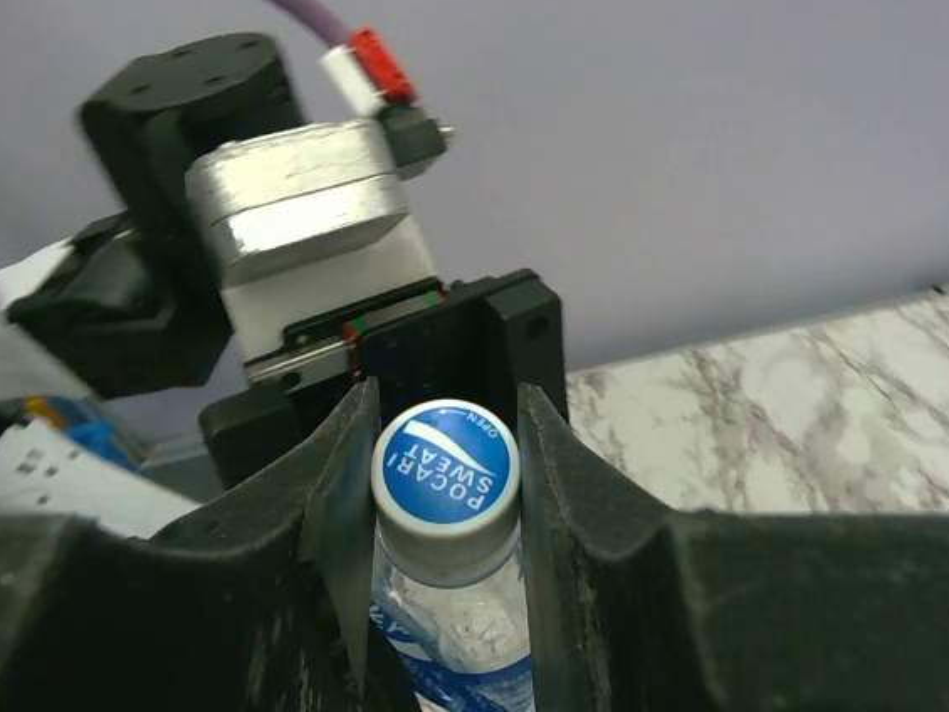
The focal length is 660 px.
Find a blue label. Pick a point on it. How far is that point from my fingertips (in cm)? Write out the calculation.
Where the fingertips would meet: at (456, 400), depth ≈ 14.9 cm
Blue label: at (449, 455), depth ≈ 11.6 cm
Forward = object depth - fingertip depth = 11.6 - 14.9 = -3.3 cm
Right of the fingertips ≈ 0.0 cm
Down from the fingertips ≈ 0.6 cm
Straight-line distance = √(forward² + right² + down²) = √((-3.3)² + 0.0² + 0.6²) = 3.4 cm
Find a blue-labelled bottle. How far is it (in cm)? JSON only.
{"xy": [434, 565], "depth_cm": 11.7}
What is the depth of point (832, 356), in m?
0.709
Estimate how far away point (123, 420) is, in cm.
76.6
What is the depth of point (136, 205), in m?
0.234
